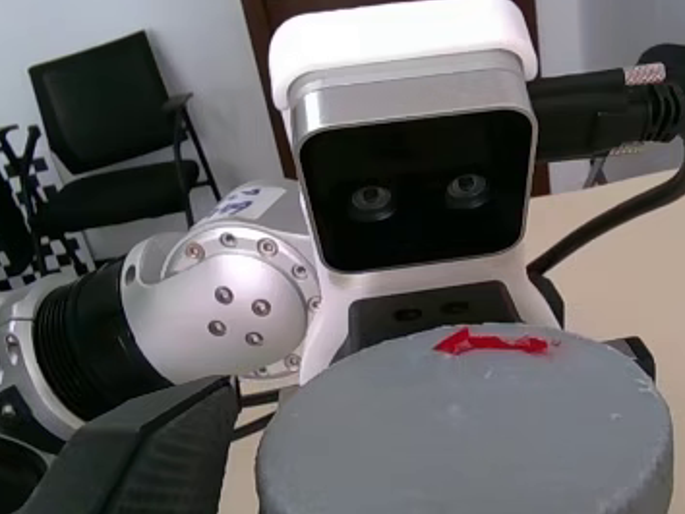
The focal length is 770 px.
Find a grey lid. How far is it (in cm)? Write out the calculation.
Pixel: (476, 487)
Edges: (260, 495), (671, 460)
Size in pixels = sqrt((671 - 260)^2 + (495 - 460)^2) = 412 px
Actual size ≈ 4.3 cm
Depth = focal length * actual size / size in pixels = 770 * 4.3 / 412 = 8.0 cm
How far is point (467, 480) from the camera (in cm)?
7.5
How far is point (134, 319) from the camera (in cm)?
23.3
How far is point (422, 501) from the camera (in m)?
0.073
